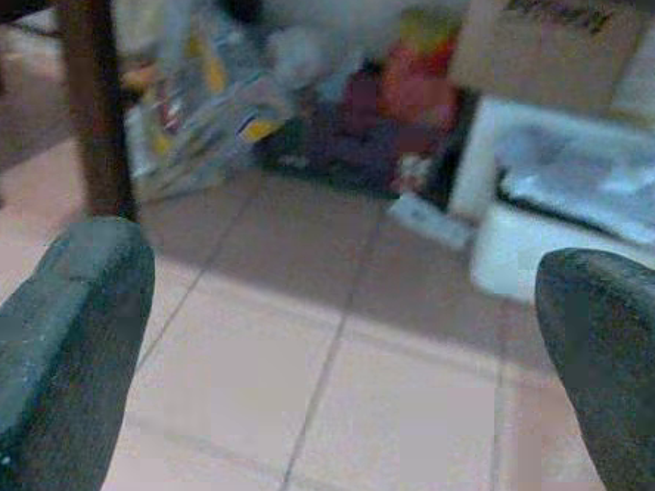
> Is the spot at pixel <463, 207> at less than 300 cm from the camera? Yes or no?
Yes.
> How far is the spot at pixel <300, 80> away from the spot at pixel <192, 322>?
53.4 cm.
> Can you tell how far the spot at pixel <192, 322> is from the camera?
99.7 cm.
